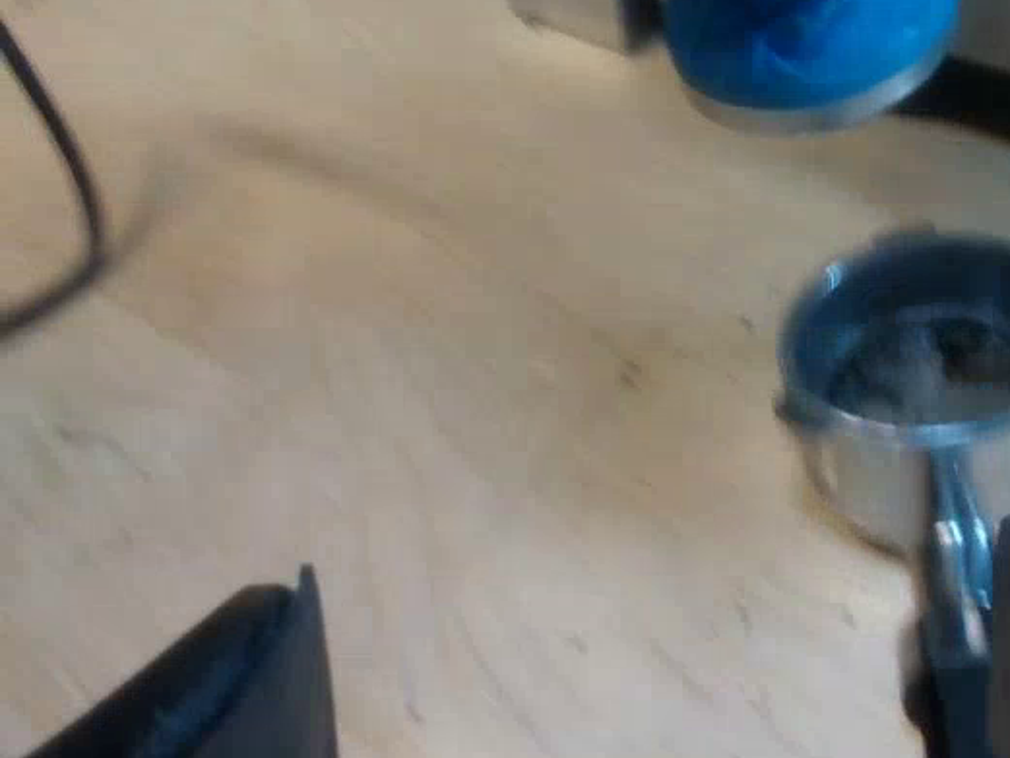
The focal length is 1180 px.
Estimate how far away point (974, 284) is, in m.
0.250
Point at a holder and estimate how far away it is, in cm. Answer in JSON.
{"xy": [950, 390], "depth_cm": 24.9}
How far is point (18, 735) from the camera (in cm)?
25.0
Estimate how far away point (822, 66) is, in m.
0.195
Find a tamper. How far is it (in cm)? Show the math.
Position in the image: (815, 12)
Endpoints: (663, 29), (952, 29)
Apparent size = 952 - 663 = 289 px
Actual size ~ 5.0 cm
Distance = focal length * actual size / apparent size = 1180 * 5.0 / 289 = 20.4 cm
